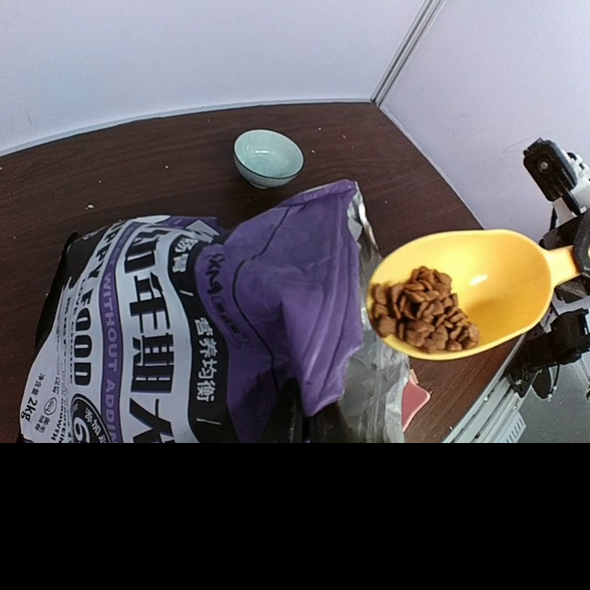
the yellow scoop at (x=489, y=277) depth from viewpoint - 15.7 centimeters
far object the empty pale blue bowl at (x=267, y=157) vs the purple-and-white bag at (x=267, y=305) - the empty pale blue bowl
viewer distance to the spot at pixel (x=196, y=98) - 56.6 centimeters
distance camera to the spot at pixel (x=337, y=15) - 56.4 centimeters
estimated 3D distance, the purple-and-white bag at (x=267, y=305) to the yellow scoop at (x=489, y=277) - 13.5 centimeters
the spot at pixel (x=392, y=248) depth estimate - 51.8 centimeters
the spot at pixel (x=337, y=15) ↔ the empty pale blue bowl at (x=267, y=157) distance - 37.6 centimeters
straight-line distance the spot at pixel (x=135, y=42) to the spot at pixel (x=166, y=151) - 19.9 centimeters
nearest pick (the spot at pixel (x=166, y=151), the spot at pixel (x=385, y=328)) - the spot at pixel (x=385, y=328)
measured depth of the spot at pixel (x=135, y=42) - 40.0 centimeters
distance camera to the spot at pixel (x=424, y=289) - 12.9 centimeters
